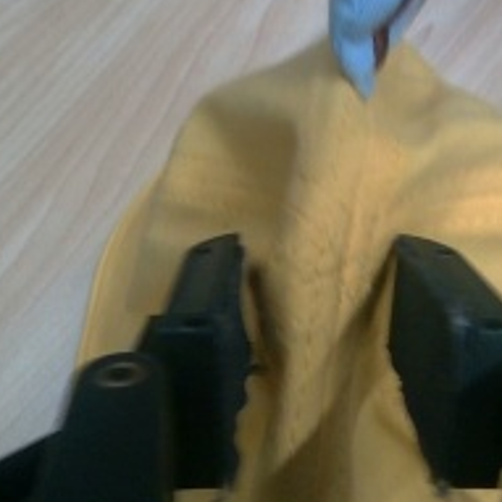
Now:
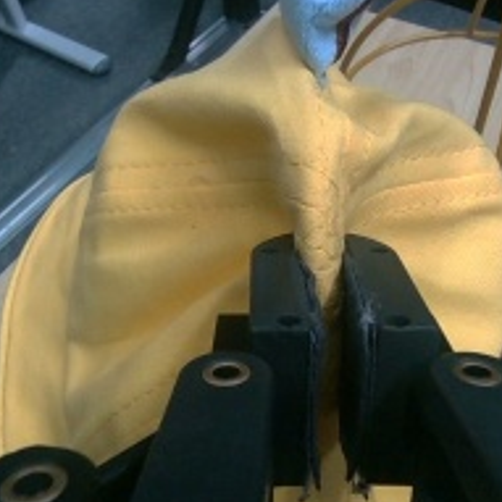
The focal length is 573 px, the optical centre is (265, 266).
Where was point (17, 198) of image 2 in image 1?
out of view
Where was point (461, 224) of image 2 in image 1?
moved
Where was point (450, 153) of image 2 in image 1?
moved
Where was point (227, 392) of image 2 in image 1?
on the gripper
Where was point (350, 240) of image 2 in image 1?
moved
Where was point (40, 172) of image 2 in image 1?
out of view
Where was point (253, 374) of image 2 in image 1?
on the gripper
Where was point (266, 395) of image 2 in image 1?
on the gripper
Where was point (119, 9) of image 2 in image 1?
out of view
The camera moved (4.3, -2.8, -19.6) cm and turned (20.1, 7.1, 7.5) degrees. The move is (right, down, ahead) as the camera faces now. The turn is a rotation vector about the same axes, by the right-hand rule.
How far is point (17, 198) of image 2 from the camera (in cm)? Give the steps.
Match in image 1: out of view, so can't triangulate
Estimated depth: about 138.5 cm
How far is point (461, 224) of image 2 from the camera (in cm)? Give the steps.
Match in image 1: it moved, so can't triangulate
Estimated depth: about 14.2 cm
